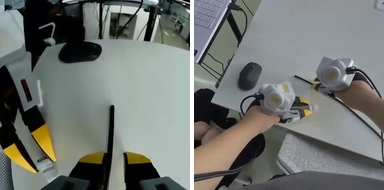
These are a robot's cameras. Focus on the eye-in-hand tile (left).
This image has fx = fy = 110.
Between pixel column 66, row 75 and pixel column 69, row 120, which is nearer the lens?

pixel column 69, row 120

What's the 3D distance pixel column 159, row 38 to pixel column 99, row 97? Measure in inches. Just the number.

106.4

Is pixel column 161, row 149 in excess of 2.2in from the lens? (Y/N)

Y

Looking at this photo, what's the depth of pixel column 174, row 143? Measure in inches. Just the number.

4.5

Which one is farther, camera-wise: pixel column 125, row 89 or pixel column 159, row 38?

pixel column 159, row 38

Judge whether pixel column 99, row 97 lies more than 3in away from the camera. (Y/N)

Y

